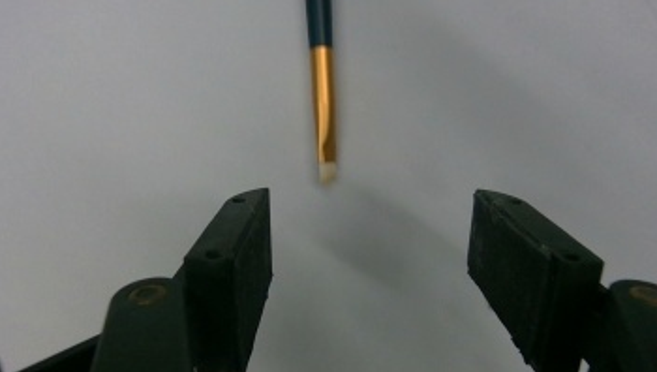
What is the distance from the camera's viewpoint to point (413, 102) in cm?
13.1

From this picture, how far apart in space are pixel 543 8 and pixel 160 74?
0.406 ft

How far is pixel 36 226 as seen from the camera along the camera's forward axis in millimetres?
133

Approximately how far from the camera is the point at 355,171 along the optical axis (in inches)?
5.19

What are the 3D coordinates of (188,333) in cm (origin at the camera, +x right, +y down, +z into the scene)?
(-2.0, 2.2, 5.9)

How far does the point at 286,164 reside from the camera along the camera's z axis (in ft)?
0.432

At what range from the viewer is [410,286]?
134 millimetres

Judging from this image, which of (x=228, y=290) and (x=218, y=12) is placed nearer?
(x=228, y=290)

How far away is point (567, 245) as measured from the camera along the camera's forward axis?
73mm

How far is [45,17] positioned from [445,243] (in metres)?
0.146

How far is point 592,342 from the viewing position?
6.8 cm

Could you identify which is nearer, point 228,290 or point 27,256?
point 228,290

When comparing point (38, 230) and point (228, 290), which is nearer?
point (228, 290)

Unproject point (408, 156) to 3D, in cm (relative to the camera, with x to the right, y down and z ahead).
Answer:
(2.6, -0.9, 13.2)

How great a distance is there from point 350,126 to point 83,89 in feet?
0.280

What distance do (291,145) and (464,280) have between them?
72mm

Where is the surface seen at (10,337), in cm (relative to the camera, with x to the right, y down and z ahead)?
(-10.5, 5.0, 13.5)

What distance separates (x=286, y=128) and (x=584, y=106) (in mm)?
97

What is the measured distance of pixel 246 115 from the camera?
0.131 meters

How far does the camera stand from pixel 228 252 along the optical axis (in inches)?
2.69

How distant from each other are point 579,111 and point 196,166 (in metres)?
0.125
